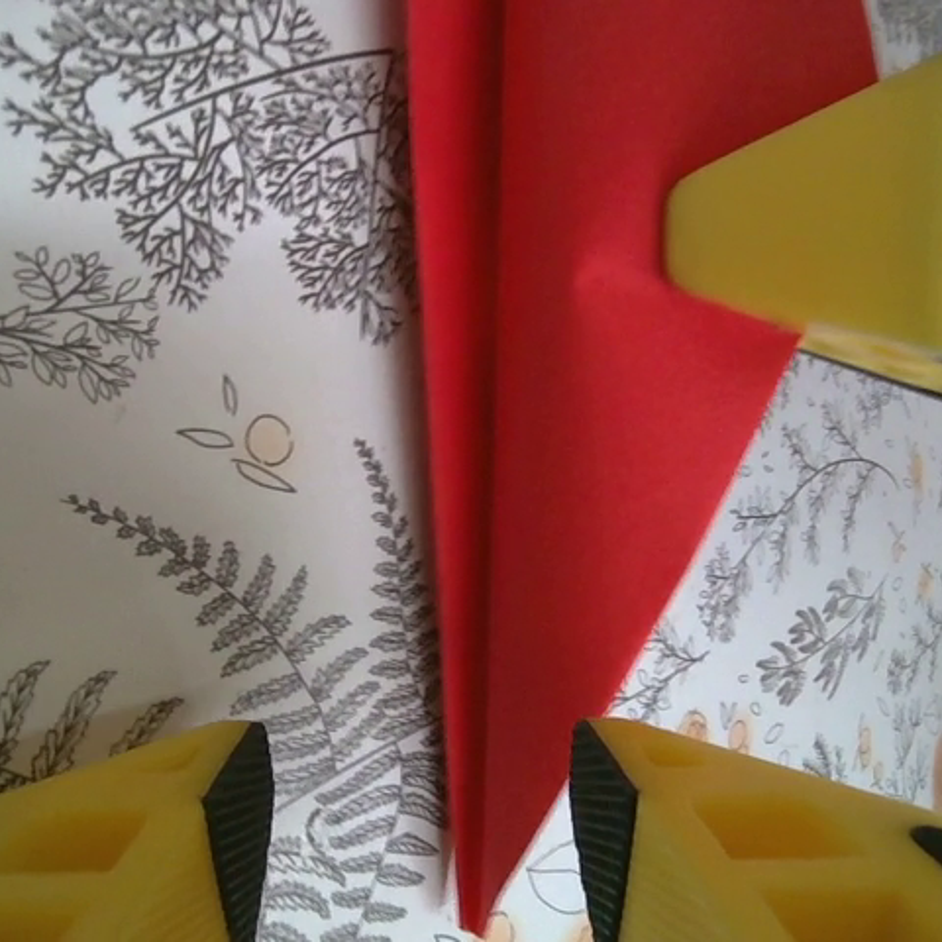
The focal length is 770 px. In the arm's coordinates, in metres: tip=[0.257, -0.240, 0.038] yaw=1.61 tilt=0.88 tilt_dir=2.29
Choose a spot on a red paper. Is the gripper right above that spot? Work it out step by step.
Red paper: pixel (632, 383)
Where the gripper would land: (310, 717)
Offset right in the picture ≈ 0.032 m
Offset up in the picture ≈ 0.047 m
Picture right, in the arm's axes = (cos(yaw), sin(yaw)) = (cos(1.61), sin(1.61)) = (-0.039, 0.999)
Picture up, in the arm's axes = (-sin(yaw), cos(yaw)) = (-0.999, -0.039)
Move = offset right × picture right + offset up × picture up = 0.032 × (-0.039, 0.999) + 0.047 × (-0.999, -0.039) = (-0.048, 0.030) m
Goal = tip + move = (0.257, -0.240) + (-0.048, 0.030) = (0.209, -0.210) m
Length of the move = √((-0.048)² + 0.030²) = 0.057 m
Lined up (within 0.02 m)? 0.057 ≥ 0.02, so no
